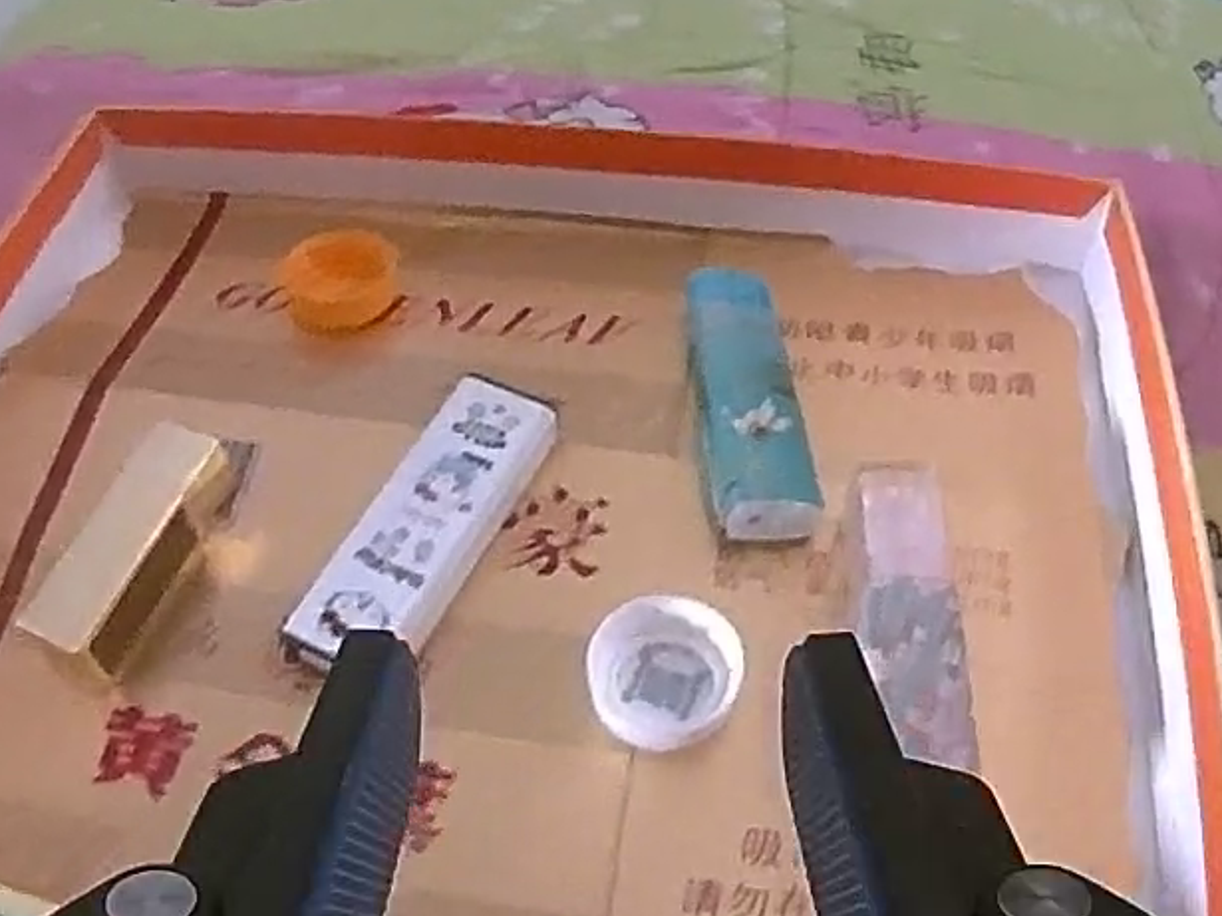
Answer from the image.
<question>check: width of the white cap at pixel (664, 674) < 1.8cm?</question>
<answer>no</answer>
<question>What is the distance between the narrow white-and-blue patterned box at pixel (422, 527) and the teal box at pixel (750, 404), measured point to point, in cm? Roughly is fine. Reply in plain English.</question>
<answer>The Euclidean distance from the narrow white-and-blue patterned box at pixel (422, 527) to the teal box at pixel (750, 404) measures 8cm.</answer>
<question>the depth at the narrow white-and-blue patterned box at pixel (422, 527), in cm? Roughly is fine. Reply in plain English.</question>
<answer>The depth of the narrow white-and-blue patterned box at pixel (422, 527) is 26cm.</answer>
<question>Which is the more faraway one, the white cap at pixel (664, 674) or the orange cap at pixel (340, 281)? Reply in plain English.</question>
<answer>Between the white cap at pixel (664, 674) and the orange cap at pixel (340, 281), the greater distance from the camera belongs to the orange cap.</answer>
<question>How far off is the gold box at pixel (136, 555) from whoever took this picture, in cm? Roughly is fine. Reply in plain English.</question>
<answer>The gold box at pixel (136, 555) lies at roughly 25cm from the camera.</answer>
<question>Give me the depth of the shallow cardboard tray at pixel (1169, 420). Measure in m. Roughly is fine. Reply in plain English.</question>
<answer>The shallow cardboard tray at pixel (1169, 420) lies at roughly 0.26m from the camera.</answer>
